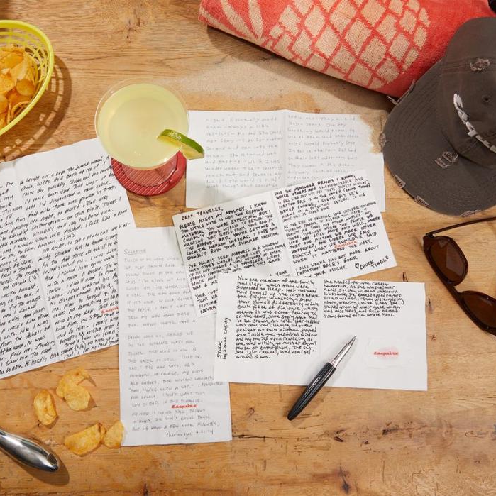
**Test: the margarita glass width greater than 20 centimeters?**
no

**how far is it the distressed baseball cap at (478, 116) to the margarita glass at (141, 133)**
36.9 centimeters

